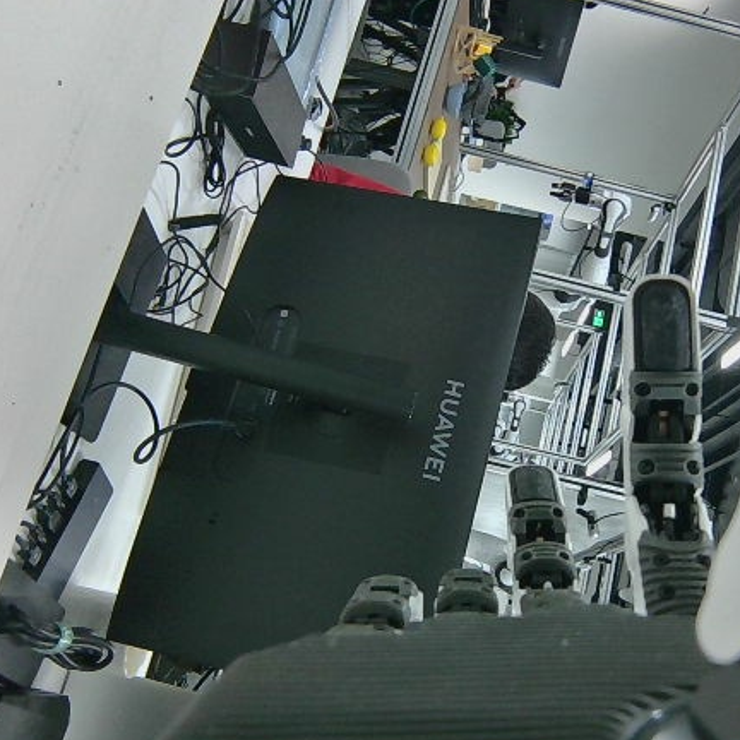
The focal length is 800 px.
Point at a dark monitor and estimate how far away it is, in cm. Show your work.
Pixel: (389, 290)
Opposite edges: (187, 394), (482, 472)
Span in the image = √((482 − 187)² + (472 − 394)²) = 305 px
Physical span ≈ 31.8 cm
Distance = focal length × physical span / span in the image = 800 × 31.8 / 305 = 83.4 cm
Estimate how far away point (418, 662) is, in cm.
10.3
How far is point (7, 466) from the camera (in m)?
0.563
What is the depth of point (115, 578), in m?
1.003
